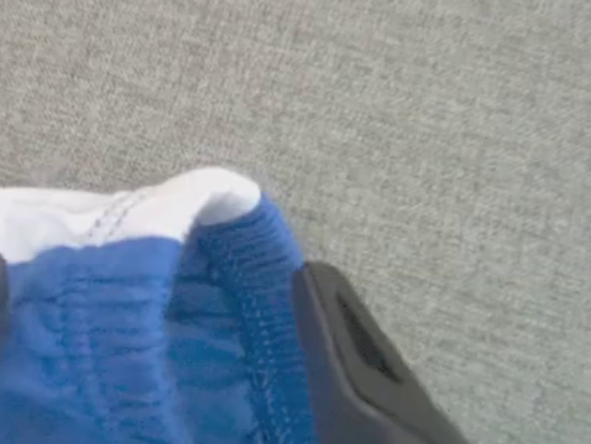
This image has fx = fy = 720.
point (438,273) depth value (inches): 5.5
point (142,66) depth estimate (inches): 5.8
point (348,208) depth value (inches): 5.6
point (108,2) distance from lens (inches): 5.9
